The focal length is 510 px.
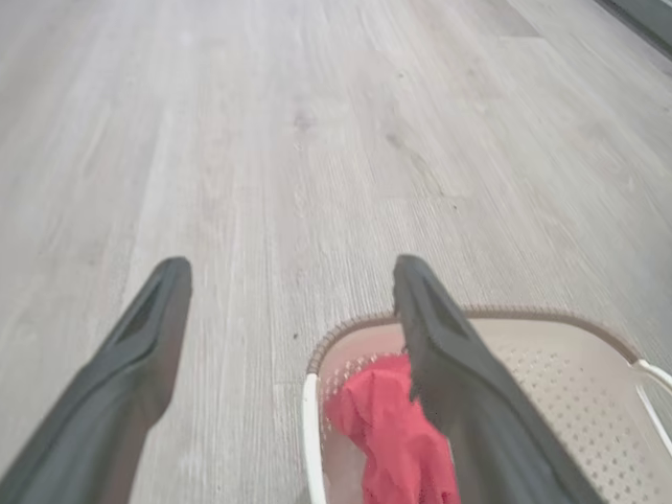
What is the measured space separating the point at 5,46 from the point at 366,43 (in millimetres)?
847

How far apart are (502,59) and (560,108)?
0.225 m

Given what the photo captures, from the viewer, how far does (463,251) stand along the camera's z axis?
0.768 m

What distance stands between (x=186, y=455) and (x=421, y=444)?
0.255 m

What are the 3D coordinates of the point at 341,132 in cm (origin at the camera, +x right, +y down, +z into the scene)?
(0.8, -22.6, 95.3)

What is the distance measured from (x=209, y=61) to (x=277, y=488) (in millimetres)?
913

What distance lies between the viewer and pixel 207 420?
1.847ft

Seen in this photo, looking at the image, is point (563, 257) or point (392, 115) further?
point (392, 115)

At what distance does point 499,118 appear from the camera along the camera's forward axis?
1.032 metres

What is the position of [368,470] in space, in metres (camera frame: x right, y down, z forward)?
(0.028, 0.198, 0.485)

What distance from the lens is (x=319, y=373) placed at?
45.0 centimetres

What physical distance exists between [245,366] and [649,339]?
20.35 inches

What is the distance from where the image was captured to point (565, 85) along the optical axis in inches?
45.46

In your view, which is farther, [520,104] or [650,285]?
[520,104]

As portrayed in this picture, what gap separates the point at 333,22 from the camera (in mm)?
1304

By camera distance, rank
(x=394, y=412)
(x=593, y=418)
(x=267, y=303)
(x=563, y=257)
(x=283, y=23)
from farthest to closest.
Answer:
(x=283, y=23) > (x=563, y=257) > (x=267, y=303) > (x=593, y=418) > (x=394, y=412)

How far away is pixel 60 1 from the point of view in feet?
4.183

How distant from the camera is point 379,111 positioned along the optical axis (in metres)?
1.017

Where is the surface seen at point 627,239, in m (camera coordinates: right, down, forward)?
(0.449, -0.020, 0.813)

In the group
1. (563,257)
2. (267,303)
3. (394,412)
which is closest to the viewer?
(394,412)

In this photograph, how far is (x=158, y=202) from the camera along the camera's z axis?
0.784m

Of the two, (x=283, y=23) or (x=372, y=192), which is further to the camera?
(x=283, y=23)

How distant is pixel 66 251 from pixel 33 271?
1.93 inches
